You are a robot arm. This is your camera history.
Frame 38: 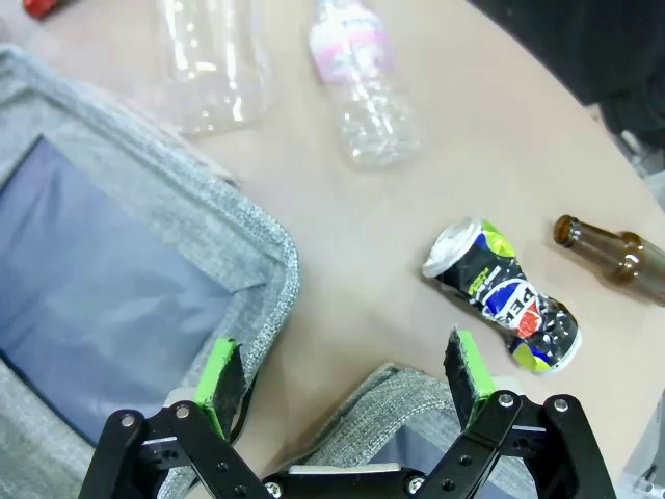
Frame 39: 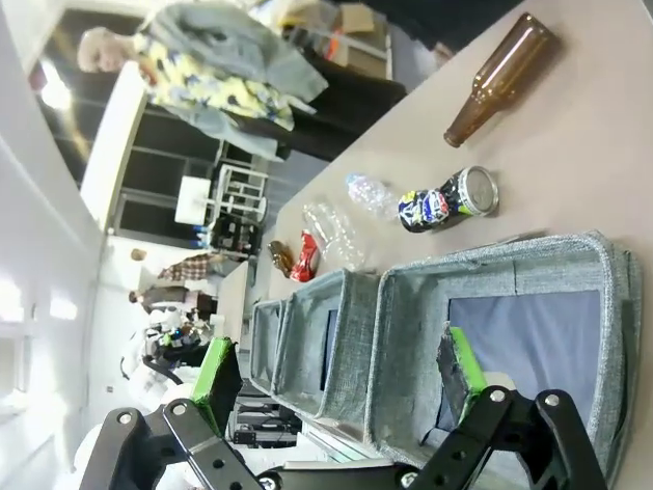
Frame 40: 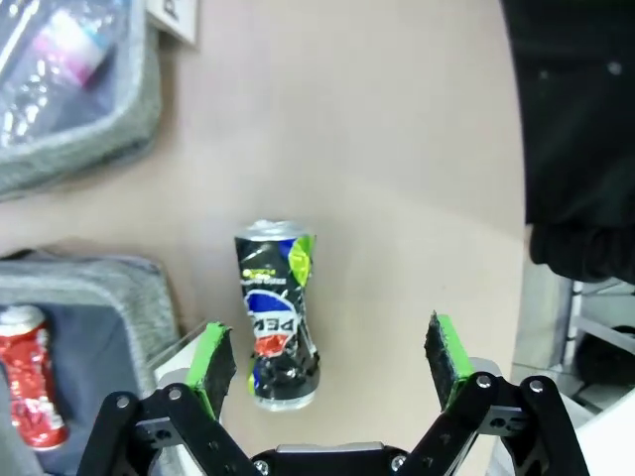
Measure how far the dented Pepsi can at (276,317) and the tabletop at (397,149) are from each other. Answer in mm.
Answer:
About 164 millimeters.
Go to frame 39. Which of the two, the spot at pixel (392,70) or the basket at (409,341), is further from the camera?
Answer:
The spot at pixel (392,70) lies farther out.
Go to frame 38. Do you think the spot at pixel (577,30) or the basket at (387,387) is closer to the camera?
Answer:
It looks like the basket at (387,387) is nearer.
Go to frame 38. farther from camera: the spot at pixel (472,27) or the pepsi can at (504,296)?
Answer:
The farther one is the spot at pixel (472,27).
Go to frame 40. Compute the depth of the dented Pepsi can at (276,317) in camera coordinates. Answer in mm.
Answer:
Approximately 239 millimeters.
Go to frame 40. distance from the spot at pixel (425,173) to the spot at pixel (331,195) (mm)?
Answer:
Close to 83 millimeters.
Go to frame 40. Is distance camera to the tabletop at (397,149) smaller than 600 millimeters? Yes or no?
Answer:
yes
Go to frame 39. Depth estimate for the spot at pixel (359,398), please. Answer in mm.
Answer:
Depth: 474 millimeters.
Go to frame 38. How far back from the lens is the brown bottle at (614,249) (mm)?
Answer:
Maybe 259 millimeters.
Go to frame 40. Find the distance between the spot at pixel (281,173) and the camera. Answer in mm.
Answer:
Roughly 269 millimeters from the viewpoint.
